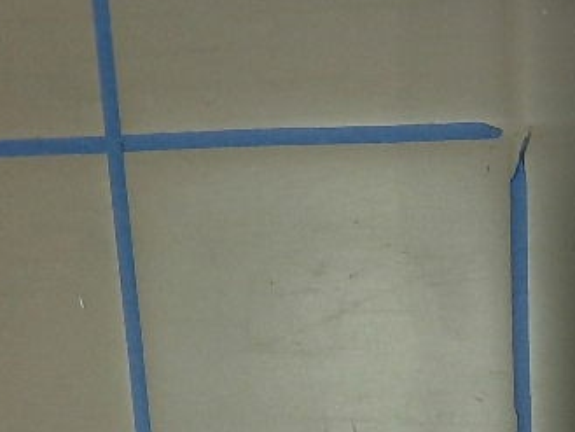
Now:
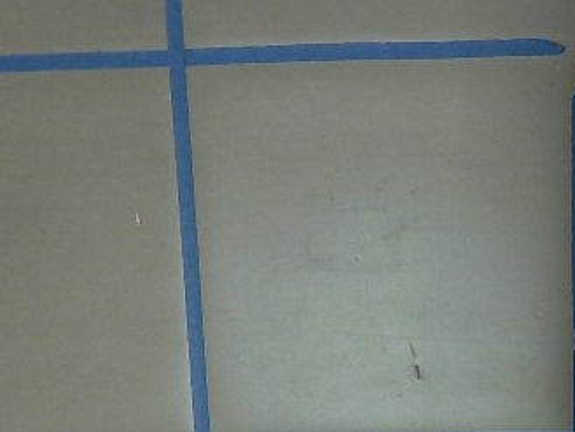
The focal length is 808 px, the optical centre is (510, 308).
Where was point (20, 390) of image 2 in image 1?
out of view
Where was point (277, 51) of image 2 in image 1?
[213, 137]
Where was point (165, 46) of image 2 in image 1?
[102, 132]
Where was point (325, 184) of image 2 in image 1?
[265, 268]
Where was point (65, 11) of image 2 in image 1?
[3, 98]
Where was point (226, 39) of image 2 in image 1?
[162, 125]
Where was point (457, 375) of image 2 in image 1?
out of view
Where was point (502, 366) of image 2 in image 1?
out of view
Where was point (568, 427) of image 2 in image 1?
out of view
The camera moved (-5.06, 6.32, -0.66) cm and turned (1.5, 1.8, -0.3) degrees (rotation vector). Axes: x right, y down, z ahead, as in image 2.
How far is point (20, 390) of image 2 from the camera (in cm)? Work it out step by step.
Match in image 1: out of view, so can't triangulate
Estimated depth ~ 51.2 cm
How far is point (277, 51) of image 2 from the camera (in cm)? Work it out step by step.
Match in image 1: (213, 137)
Lens distortion: small
With the camera's turn undone = (213, 137) rotated by (-1.5, -1.8, 0.3) degrees = (186, 155)
Shift in y = 155 - 51 = 104 px
Pixels from centre = 155 - 308 = -153 px
Depth = (focal length * move down - pixels from centre * move ahead) / shift = (808 * 6.32 - (-153) * (-0.66)) / 104 = (5106.56 - 100.98) / 104 = 5005.58 / 104 = 48.1 cm
